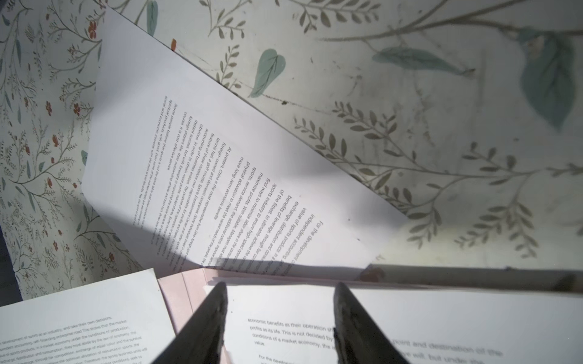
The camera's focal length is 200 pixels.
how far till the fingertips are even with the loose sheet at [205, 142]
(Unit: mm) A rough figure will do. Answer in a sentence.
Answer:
The approach-axis offset between the TCP and the loose sheet at [205, 142] is 97 mm.
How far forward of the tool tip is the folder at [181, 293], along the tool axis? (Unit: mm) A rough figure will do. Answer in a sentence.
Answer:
Depth-wise, along the approach, the folder at [181, 293] lies in front of the fingers by 63 mm.
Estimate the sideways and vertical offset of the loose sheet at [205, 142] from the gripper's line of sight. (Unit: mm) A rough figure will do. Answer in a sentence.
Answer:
Aiming the tool tip at the loose sheet at [205, 142] without moving forward requires 59 mm to the left and 38 mm up.
